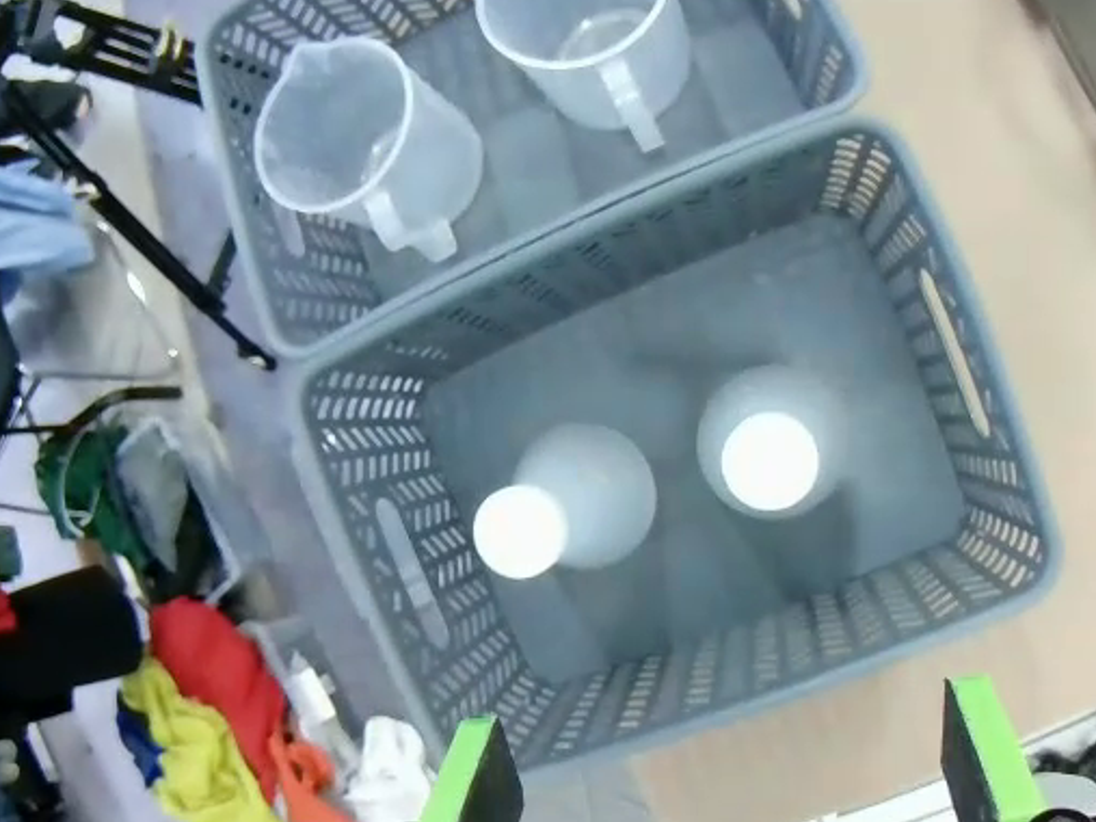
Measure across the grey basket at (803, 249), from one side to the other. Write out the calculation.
Physical size ≈ 22.3 cm
Edges: (572, 226), (764, 706)
Size in the image = sqrt((764 - 572)^2 + (706 - 226)^2) = 517 px
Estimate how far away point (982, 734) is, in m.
0.11
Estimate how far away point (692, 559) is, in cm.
45.5
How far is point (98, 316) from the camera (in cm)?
152.0
